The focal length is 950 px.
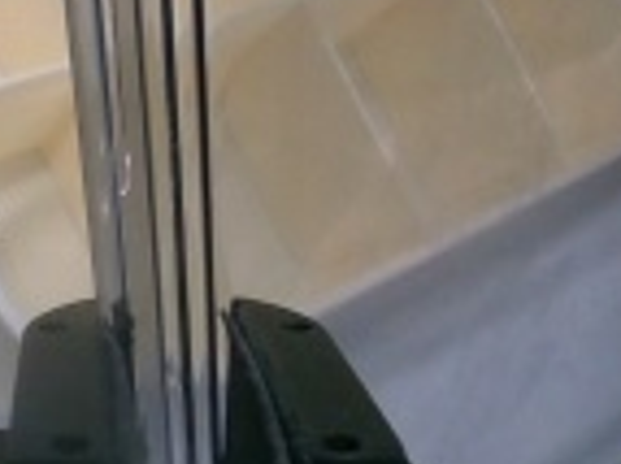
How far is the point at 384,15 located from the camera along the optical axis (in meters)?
0.272

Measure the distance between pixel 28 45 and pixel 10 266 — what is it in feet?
0.175

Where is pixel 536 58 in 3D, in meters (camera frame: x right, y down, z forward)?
(0.056, -0.045, 0.272)

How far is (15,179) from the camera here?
0.224 meters

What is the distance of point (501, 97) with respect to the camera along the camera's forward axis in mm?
269

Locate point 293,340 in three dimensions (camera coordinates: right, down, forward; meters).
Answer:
(-0.002, 0.011, 0.099)

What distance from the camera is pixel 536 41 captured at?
0.900ft

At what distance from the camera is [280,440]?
0.084 meters

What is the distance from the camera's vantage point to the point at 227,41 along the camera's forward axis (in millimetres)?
224

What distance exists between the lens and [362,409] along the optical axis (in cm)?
8.6

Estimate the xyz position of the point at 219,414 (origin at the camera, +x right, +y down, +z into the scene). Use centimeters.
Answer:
(-1.0, 1.9, 10.0)

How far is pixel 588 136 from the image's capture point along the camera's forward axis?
0.885ft

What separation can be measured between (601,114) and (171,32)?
20.6cm

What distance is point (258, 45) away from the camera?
0.231m
